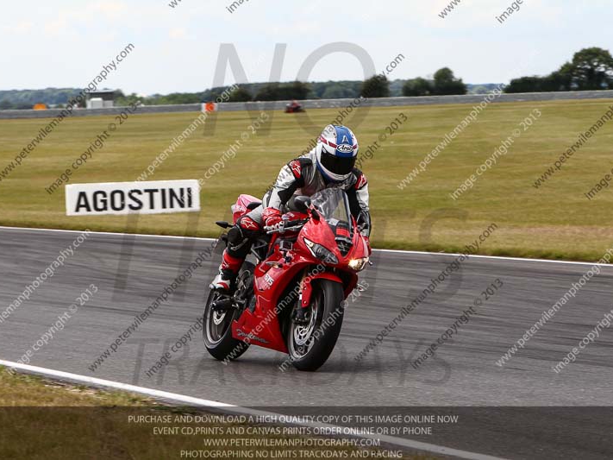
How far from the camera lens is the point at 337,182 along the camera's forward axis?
14.6 metres

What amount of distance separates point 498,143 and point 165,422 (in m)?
63.1

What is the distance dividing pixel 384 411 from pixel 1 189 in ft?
160

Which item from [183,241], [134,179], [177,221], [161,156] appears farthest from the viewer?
[161,156]

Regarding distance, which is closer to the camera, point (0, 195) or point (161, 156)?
point (0, 195)

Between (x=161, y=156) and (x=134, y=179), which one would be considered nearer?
(x=134, y=179)

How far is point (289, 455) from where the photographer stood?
10000mm

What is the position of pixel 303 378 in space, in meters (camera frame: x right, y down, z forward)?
(-0.03, 1.14, 14.23)

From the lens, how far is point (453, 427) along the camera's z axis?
11.6 metres

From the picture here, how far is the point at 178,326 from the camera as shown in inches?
753

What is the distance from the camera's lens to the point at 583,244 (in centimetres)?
3360

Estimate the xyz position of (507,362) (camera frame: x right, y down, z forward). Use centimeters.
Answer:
(168, 111, 1556)

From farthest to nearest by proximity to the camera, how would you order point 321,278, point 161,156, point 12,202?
point 161,156 → point 12,202 → point 321,278

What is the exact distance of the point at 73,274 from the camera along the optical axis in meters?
26.3

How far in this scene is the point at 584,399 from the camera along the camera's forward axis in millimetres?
13046

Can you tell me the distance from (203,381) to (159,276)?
11.8m

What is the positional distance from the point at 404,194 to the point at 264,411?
40.4m

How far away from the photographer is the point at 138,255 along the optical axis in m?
30.2

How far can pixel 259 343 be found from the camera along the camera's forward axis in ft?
49.7

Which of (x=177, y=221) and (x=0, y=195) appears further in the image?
(x=0, y=195)

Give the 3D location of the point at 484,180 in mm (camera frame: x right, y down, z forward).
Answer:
(5433, -1503, 56822)

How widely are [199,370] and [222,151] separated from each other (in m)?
63.2

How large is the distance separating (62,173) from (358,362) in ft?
179
